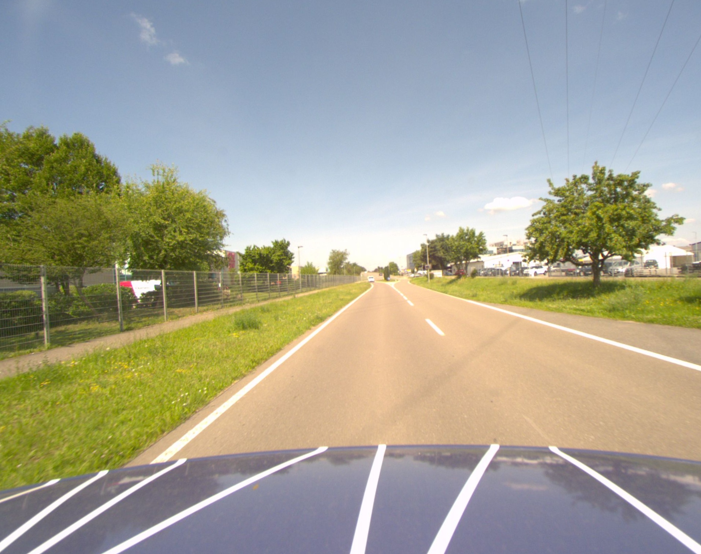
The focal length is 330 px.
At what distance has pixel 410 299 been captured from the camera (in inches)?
861

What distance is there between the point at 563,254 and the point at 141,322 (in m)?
17.9

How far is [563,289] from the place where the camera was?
16.9 meters

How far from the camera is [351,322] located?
1237 centimetres

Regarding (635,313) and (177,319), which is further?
(177,319)

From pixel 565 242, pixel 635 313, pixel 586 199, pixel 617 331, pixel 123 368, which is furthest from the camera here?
pixel 586 199

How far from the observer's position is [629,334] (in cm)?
784

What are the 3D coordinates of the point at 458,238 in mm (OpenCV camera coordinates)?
(13214, -4672, 39127)

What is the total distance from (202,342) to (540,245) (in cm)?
1354

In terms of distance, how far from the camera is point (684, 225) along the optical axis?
11.0 m

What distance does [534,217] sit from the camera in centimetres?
1598

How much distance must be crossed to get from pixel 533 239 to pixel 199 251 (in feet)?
57.1

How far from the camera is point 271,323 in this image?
12.3 metres

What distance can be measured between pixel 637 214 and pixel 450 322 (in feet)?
28.4

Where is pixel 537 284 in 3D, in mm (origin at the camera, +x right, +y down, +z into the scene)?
(12727, 495, 21318)

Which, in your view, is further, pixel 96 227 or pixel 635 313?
pixel 96 227

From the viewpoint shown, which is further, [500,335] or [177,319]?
[177,319]

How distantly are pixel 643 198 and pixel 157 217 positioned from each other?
21.9 metres

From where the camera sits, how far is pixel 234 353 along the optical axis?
302 inches

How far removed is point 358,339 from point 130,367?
4810 millimetres

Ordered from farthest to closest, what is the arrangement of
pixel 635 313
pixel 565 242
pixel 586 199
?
pixel 586 199, pixel 565 242, pixel 635 313

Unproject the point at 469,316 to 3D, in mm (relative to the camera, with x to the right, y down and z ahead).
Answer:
(4671, 1521, 12542)

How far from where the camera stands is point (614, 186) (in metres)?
14.1
